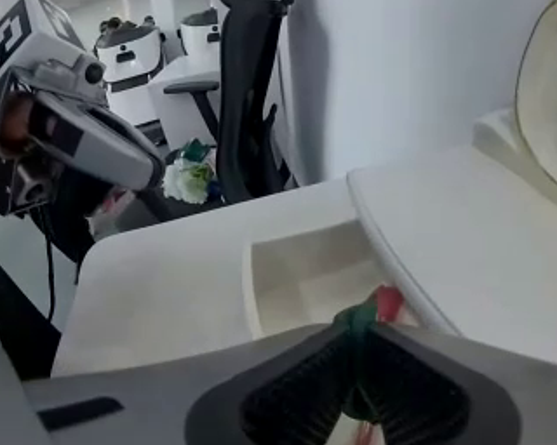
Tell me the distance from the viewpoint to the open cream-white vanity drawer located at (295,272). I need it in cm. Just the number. 20.4
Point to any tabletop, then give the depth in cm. (157,282), 26.3 centimetres
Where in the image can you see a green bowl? not found
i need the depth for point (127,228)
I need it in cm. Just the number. 87.2
